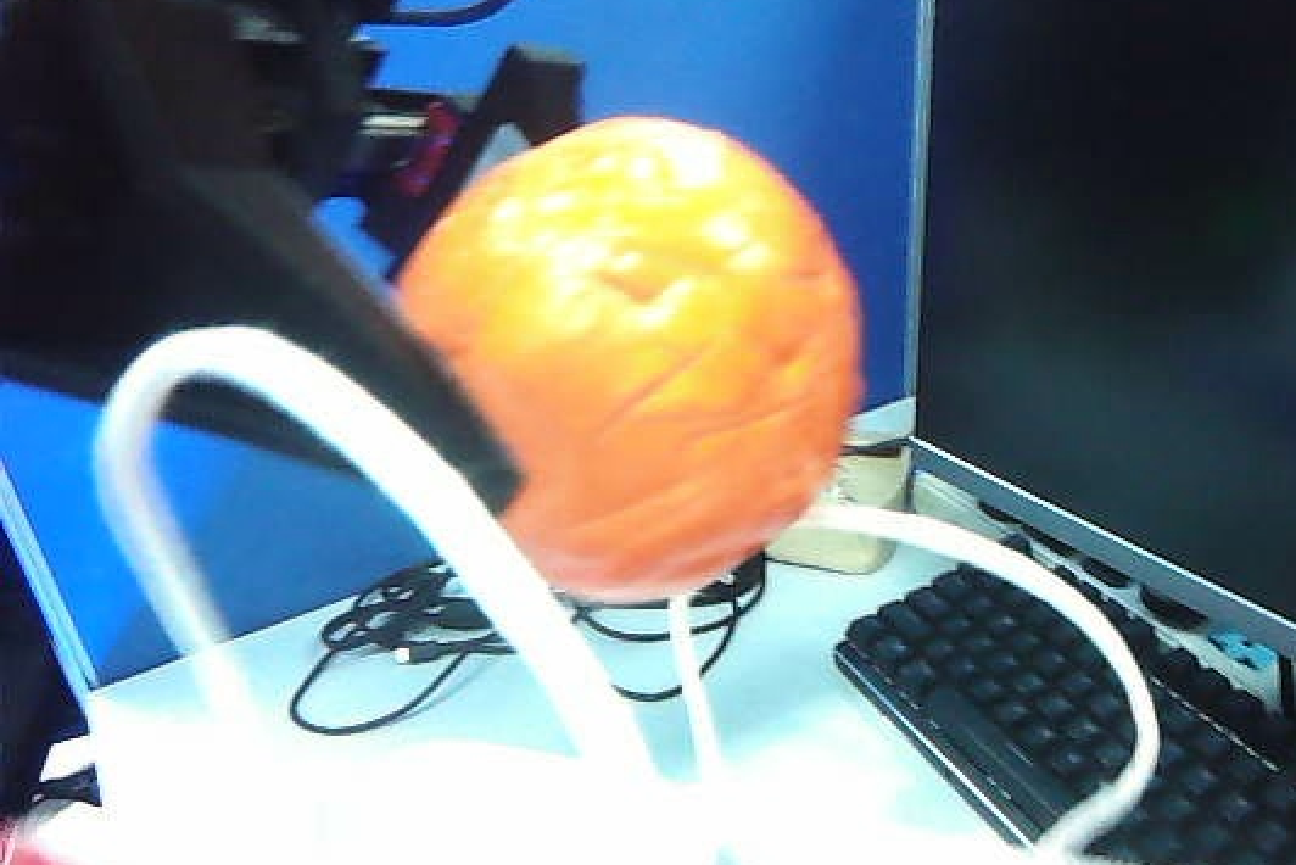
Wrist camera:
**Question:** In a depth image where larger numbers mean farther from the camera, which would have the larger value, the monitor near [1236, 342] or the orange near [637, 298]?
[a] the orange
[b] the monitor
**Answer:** b

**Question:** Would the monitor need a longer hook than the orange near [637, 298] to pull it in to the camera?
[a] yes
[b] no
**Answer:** a

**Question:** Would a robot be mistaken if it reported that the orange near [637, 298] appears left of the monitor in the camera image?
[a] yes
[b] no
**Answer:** b

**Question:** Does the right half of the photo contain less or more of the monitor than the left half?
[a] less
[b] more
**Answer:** b

